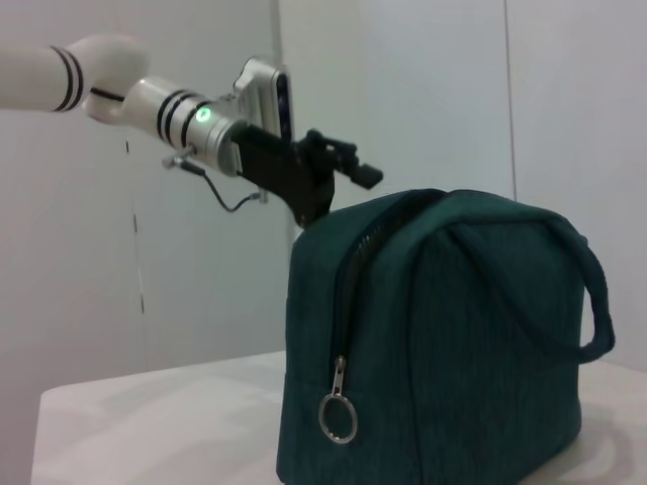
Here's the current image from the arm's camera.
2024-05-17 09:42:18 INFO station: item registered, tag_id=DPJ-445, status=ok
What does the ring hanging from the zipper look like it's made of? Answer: Silver-coloured metal
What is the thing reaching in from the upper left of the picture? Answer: A white robot arm
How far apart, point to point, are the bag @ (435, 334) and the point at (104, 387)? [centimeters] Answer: 48.3 cm
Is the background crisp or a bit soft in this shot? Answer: A bit soft and blurry
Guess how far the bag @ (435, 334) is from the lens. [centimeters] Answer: 36.5 cm
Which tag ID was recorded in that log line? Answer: The log line recorded the tag ID DPJ-445.
